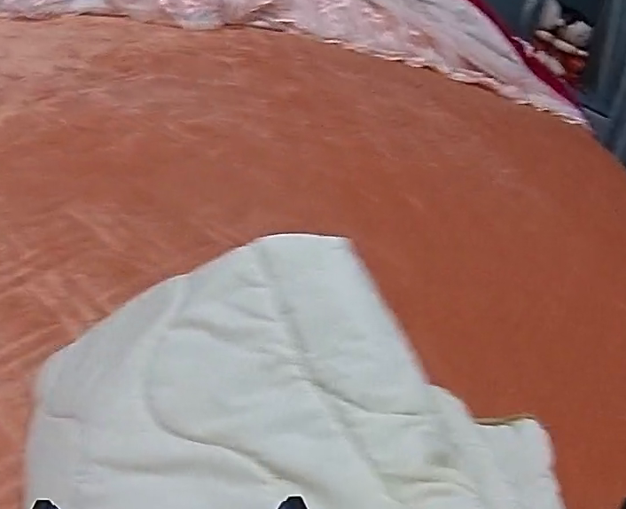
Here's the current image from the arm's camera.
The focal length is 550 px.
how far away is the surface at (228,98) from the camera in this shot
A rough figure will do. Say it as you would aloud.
Eight hundred forty-five millimetres.
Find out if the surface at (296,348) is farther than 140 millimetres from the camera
Yep.
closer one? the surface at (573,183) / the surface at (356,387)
The surface at (356,387).
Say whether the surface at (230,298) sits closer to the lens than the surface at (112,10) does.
Yep.
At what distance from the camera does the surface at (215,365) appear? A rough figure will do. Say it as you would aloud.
Two hundred thirty-three millimetres.
